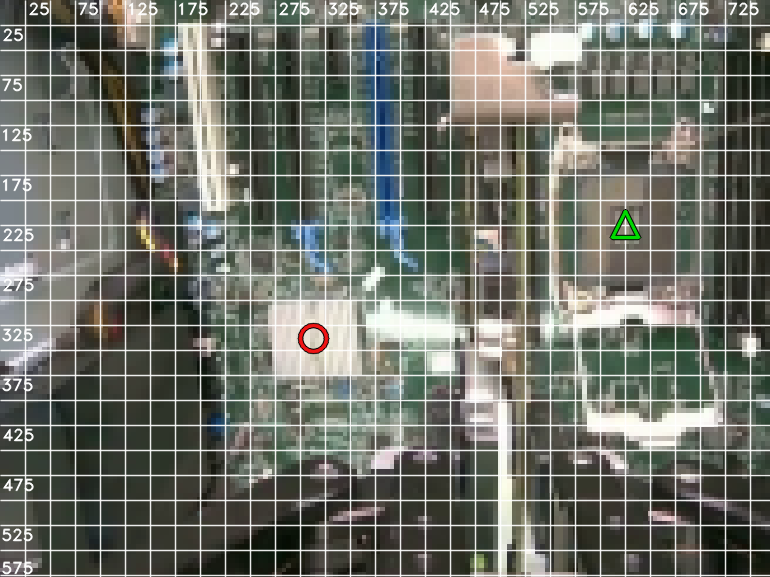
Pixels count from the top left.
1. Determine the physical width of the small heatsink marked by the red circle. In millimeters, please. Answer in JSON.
{"value_mm": 46}
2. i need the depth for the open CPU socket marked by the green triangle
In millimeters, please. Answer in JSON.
{"value_mm": 297}
